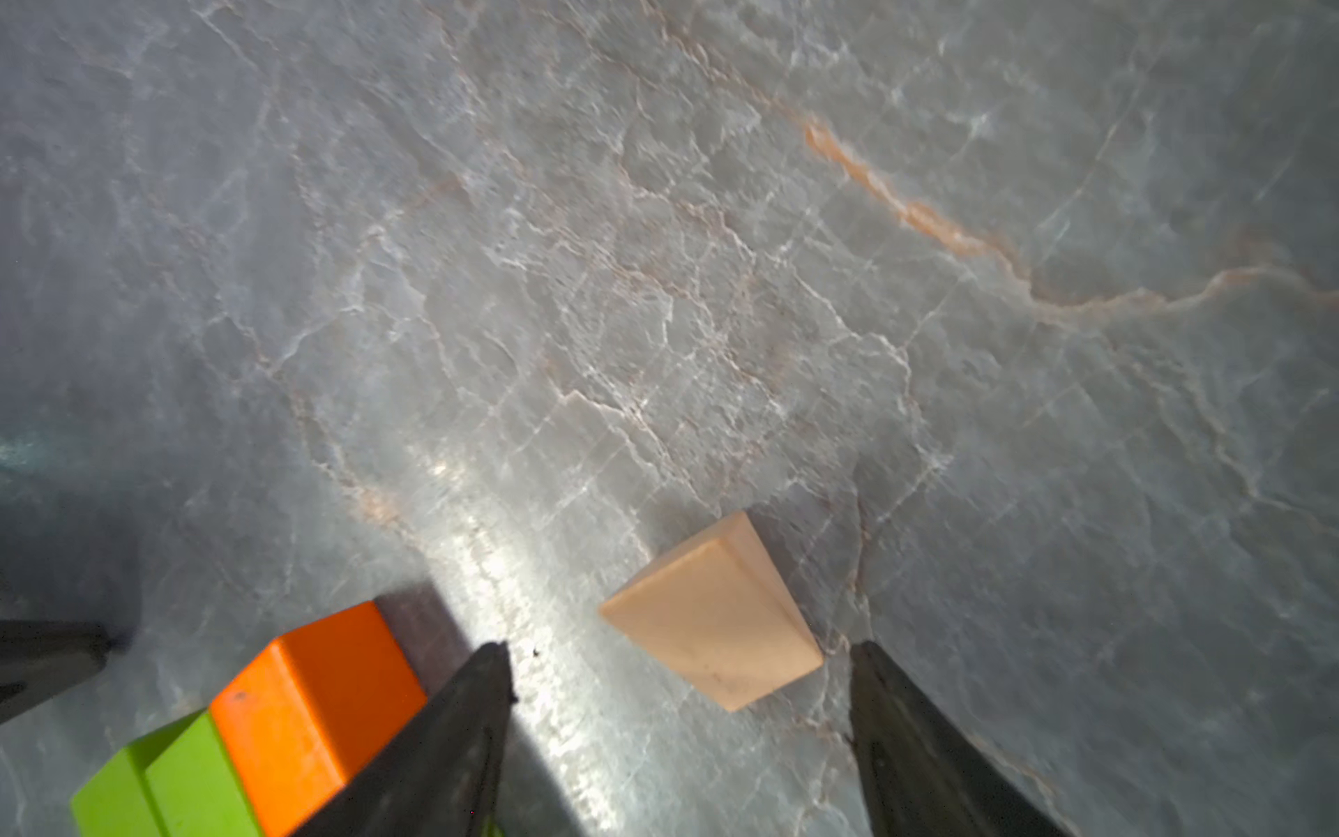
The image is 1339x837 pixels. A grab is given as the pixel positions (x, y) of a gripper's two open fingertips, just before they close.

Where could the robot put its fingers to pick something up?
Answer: [[592, 550], [860, 688]]

